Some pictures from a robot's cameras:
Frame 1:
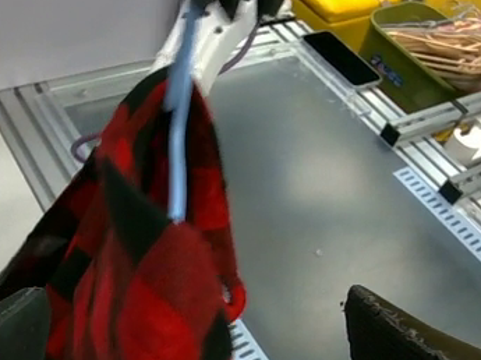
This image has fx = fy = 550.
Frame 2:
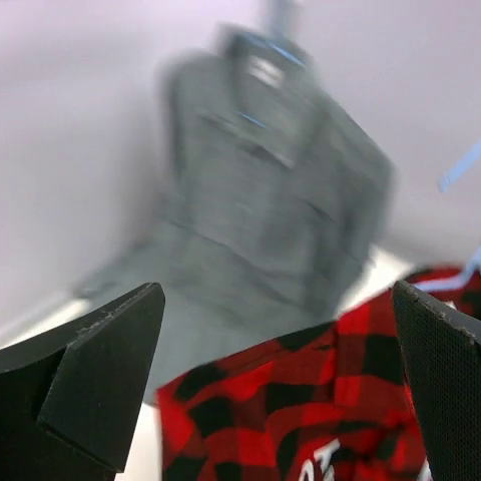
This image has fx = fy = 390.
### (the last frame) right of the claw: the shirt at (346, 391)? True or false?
true

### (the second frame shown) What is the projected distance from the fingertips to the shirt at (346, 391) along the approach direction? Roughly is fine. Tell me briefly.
Around 2 centimeters to go.

